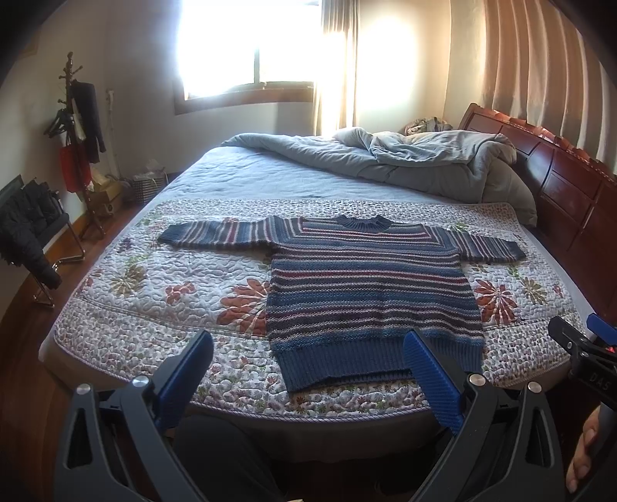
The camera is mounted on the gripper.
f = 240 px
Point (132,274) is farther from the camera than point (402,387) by 17 centimetres.
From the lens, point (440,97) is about 167 centimetres away.
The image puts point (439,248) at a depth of 64 centimetres.
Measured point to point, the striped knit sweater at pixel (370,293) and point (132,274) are 62 centimetres apart.
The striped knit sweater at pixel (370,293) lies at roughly 51 centimetres from the camera.
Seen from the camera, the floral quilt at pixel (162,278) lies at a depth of 51 centimetres.
